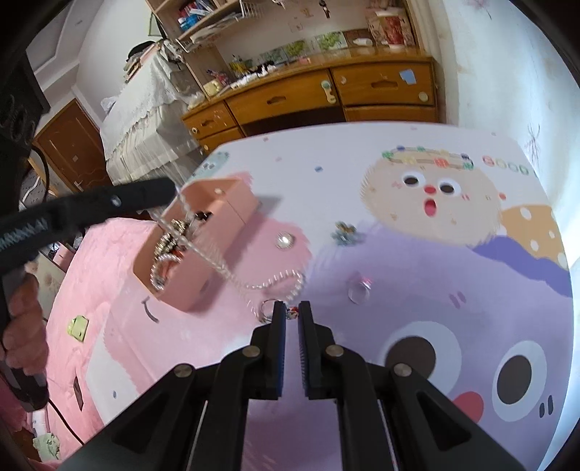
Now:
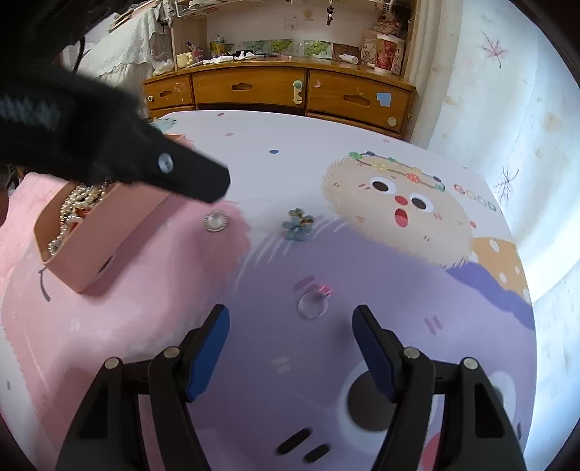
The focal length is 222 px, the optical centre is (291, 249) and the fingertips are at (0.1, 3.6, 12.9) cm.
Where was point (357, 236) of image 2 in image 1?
[392, 233]
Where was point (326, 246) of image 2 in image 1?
[368, 246]
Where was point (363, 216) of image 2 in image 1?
[396, 213]
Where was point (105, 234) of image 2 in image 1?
[201, 265]
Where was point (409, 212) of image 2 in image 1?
[437, 200]
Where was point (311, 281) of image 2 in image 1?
[357, 276]
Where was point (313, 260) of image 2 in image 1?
[358, 259]
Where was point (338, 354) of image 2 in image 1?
[379, 326]
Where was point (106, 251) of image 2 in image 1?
[203, 277]
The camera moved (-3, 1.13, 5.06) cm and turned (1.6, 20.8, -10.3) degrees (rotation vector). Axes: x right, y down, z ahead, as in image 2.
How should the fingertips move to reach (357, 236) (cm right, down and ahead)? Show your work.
Match in image 1: (392, 233)
Lens distortion: too large to triangulate
Depth ≈ 16.8 cm
Right of the camera ≈ 5.2 cm
Down from the camera ≈ -1.0 cm
Offset = (right, down, depth) - fingertips = (5.2, -1.0, 16.8) - (0.1, 3.6, 12.9) = (5.1, -4.6, 3.9) cm
Between the fingers? no
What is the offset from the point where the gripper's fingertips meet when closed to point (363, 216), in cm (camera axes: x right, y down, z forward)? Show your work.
Match in image 1: (396, 213)
Lens distortion: too large to triangulate
Depth ≈ 18.2 cm
Right of the camera ≈ 6.3 cm
Down from the camera ≈ -2.9 cm
Offset = (right, down, depth) - fingertips = (6.3, -2.9, 18.2) - (0.1, 3.6, 12.9) = (6.2, -6.5, 5.3) cm
Between the fingers? no
